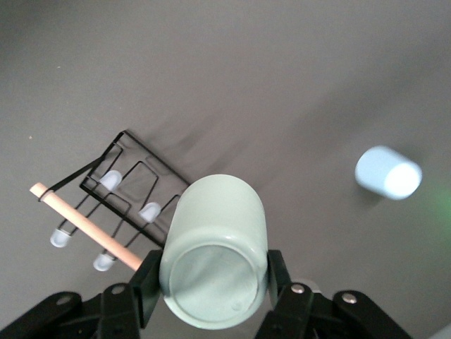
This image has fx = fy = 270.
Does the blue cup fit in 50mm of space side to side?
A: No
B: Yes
A: No
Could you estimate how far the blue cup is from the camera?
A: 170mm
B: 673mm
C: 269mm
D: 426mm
D: 426mm
